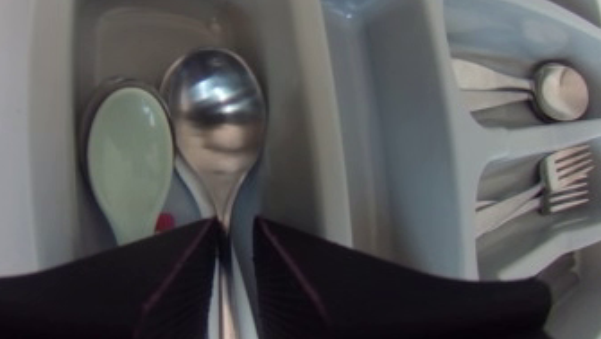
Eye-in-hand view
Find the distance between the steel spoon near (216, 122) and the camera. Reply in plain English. It's 0.107 m away.
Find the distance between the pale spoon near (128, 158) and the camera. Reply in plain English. It's 0.100 m away.
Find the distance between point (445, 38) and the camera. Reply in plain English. It's 0.127 m away.
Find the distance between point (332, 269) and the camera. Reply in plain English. It's 0.066 m away.
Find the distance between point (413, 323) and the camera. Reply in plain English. It's 0.042 m away.
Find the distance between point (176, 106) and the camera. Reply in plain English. It's 0.106 m away.
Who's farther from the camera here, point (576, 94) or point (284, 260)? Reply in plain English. Looks like point (576, 94).
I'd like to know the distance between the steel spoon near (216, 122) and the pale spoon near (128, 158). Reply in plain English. Roughly 0.026 m.
